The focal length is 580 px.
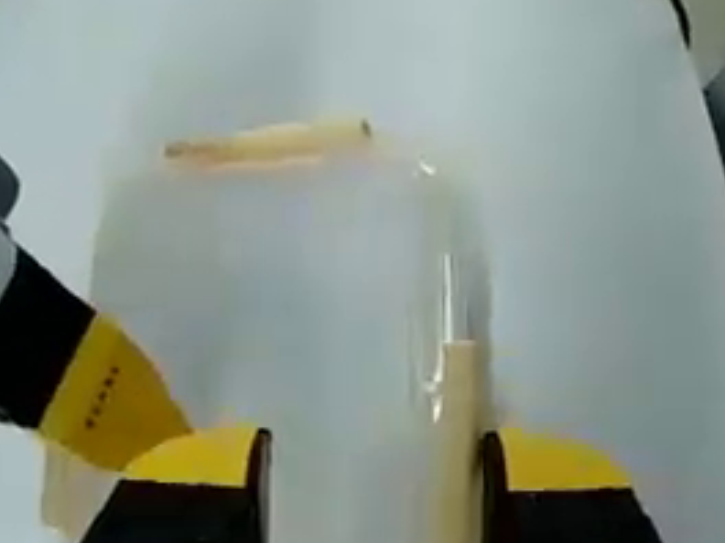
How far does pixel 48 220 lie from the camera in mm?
272

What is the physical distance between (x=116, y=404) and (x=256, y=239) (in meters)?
0.140

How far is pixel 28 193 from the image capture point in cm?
28.2

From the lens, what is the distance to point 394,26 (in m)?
0.250

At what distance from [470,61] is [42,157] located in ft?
0.770

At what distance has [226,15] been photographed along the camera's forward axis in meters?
0.280

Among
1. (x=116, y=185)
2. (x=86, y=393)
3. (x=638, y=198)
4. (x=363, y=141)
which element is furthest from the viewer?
(x=116, y=185)

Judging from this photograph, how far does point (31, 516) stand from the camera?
0.745ft

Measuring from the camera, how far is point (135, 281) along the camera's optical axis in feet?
0.807

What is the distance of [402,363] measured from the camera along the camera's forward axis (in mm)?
207

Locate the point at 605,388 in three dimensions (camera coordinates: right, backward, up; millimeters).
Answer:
(82, -187, -43)

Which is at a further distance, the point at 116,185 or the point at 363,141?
the point at 116,185

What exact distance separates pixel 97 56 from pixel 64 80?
1.03 inches

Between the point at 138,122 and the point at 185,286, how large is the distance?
9.6cm

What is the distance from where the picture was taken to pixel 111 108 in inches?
11.09

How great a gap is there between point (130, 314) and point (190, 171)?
70 mm

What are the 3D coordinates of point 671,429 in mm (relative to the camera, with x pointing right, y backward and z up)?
(105, -177, -59)

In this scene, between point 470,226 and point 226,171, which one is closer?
point 470,226

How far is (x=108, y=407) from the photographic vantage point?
100 mm

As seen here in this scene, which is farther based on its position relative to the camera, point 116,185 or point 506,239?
point 116,185

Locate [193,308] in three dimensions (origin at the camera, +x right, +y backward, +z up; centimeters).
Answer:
(-7.0, -23.5, -1.7)

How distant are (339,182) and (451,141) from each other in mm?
48

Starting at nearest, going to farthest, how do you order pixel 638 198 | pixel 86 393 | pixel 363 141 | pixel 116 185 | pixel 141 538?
pixel 141 538, pixel 86 393, pixel 638 198, pixel 363 141, pixel 116 185
